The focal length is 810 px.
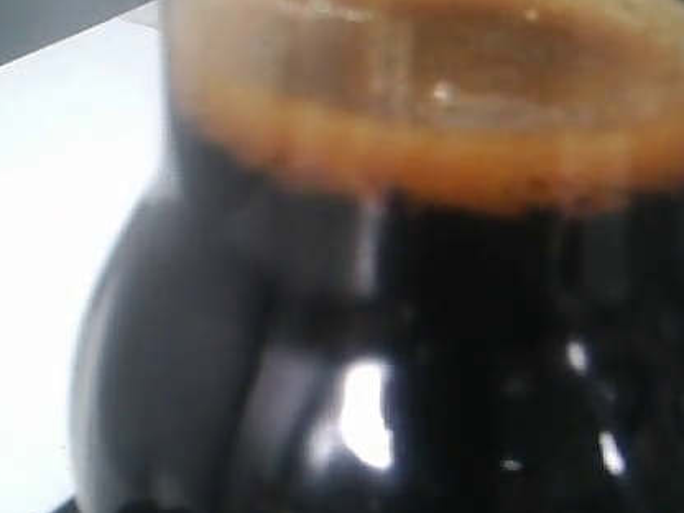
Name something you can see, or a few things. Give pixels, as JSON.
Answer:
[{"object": "dark bottle", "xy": [441, 369]}]

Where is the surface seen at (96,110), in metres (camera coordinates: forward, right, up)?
(0.535, -0.157, 0.093)

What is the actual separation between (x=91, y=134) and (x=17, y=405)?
0.748 feet

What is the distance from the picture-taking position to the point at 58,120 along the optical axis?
1.710 feet

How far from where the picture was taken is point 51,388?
0.330 meters

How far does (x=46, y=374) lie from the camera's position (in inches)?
13.23

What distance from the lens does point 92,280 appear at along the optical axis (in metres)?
0.387

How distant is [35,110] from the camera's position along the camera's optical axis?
53.2 cm

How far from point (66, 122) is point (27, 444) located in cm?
26.6

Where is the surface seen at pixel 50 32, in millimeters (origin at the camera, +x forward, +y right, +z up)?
(1014, -350, 271)

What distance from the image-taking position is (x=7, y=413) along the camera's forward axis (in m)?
0.320

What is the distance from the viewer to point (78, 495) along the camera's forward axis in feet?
0.960

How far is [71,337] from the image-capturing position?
0.354 m
